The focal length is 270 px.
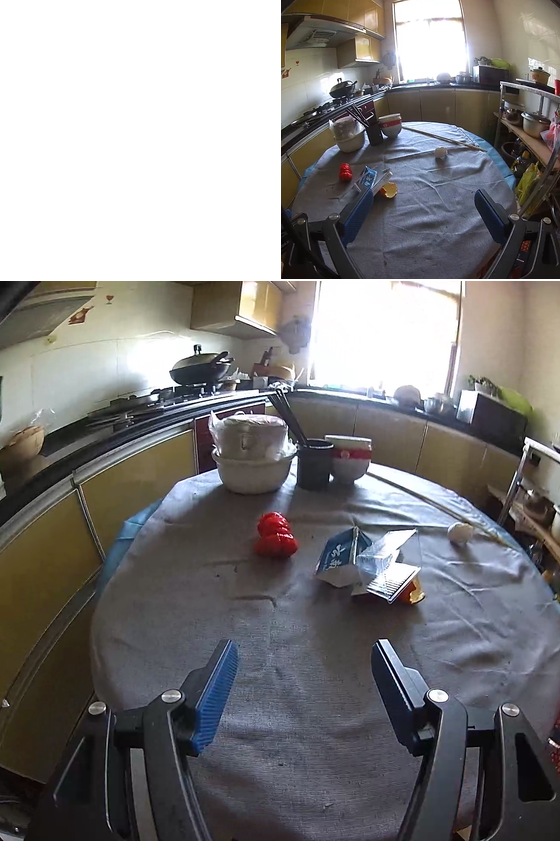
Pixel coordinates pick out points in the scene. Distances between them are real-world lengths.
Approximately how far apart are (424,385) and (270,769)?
7.817 ft

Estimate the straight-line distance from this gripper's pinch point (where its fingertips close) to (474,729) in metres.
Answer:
0.090

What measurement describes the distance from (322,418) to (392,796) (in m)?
1.692

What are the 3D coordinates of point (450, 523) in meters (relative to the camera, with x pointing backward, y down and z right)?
(-0.500, -0.090, 0.377)

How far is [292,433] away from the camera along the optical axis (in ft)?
1.743

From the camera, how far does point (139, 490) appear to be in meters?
0.571

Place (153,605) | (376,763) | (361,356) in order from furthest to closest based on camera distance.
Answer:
(361,356) > (153,605) > (376,763)

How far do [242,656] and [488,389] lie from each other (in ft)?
6.864

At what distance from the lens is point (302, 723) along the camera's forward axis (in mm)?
203

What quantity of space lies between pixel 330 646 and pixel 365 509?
0.335 metres

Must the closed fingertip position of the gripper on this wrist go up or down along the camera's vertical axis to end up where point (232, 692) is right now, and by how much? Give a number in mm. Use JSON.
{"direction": "down", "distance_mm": 81}

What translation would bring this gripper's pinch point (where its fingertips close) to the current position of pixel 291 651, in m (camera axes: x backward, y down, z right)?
(-0.137, 0.052, 0.001)

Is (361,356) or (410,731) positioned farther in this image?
(361,356)

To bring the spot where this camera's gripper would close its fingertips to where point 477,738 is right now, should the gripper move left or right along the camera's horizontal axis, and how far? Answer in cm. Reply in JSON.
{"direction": "right", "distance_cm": 5.2}

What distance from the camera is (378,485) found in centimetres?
62.2

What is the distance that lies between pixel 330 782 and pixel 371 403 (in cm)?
166.7

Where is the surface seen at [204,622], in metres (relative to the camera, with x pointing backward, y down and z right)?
(-0.290, 0.069, -0.088)

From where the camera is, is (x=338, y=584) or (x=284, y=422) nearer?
(x=338, y=584)

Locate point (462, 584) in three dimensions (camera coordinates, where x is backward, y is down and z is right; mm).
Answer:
(-346, 34, 287)

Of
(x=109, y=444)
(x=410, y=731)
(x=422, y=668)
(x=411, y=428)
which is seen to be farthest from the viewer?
(x=411, y=428)

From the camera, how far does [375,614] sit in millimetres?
304

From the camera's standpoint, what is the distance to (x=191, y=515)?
0.473 meters

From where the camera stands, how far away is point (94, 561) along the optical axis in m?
0.471

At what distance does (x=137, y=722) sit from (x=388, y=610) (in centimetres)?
30.4

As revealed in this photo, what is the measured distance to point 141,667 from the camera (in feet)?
0.779

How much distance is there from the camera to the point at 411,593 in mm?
302

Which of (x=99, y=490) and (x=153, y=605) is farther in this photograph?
(x=99, y=490)
